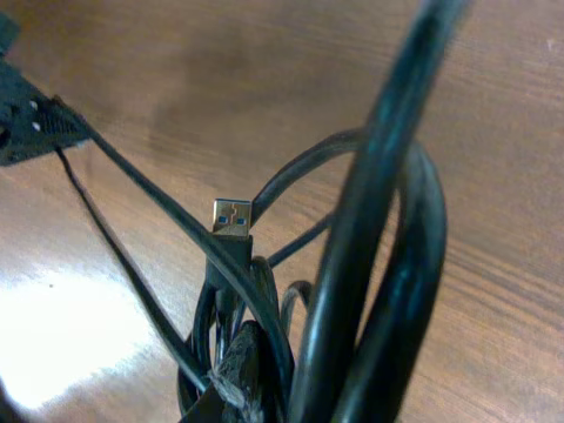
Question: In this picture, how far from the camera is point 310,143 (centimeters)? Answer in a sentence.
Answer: Seen from the camera, point 310,143 lies at a depth of 36.8 centimeters.

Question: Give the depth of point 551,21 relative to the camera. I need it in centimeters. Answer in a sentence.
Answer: The z-distance from the camera to point 551,21 is 31.7 centimeters.

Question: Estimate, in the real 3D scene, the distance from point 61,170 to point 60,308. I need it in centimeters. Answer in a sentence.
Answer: The estimated distance from point 60,308 to point 61,170 is 17.0 centimeters.

